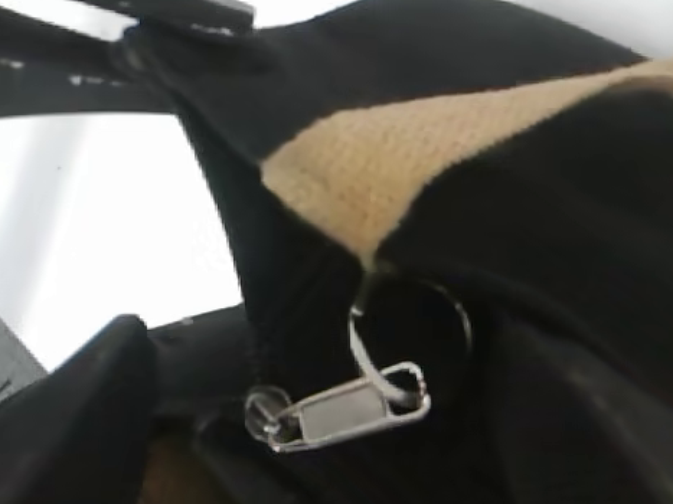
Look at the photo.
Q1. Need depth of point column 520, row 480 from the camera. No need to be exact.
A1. It's roughly 4 inches from the lens.

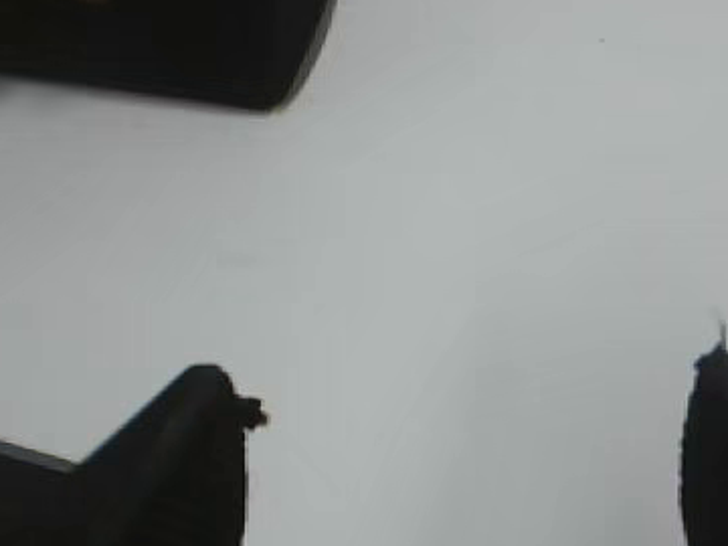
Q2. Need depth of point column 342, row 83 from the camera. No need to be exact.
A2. It's roughly 17 inches from the lens.

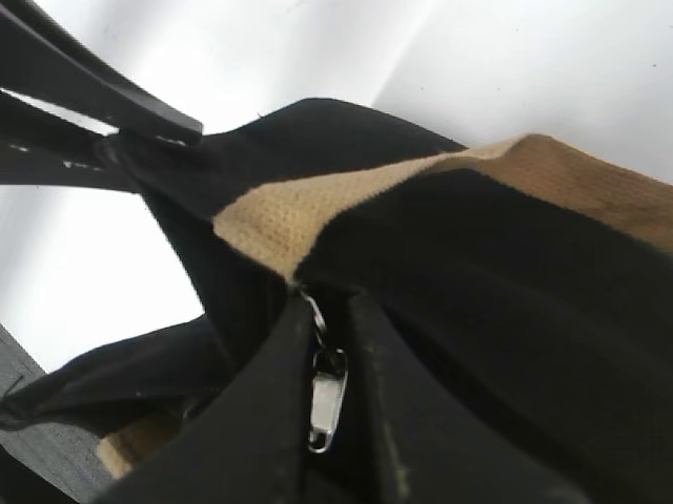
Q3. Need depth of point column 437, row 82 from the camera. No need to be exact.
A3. It's roughly 11 inches from the lens.

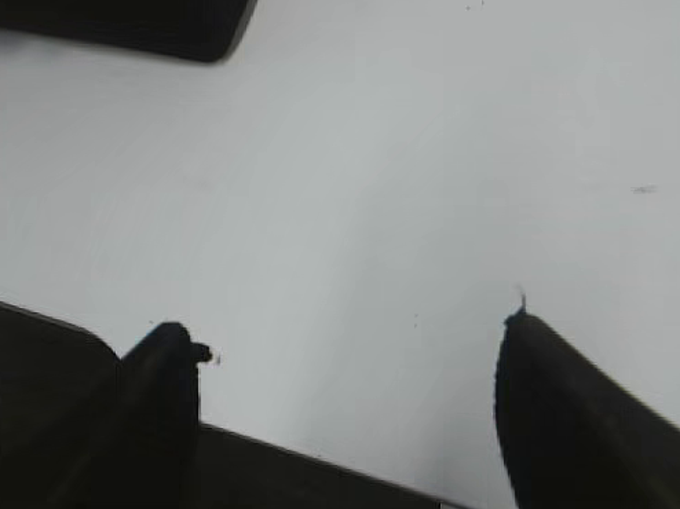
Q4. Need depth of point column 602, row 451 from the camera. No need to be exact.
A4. It's roughly 3 inches from the lens.

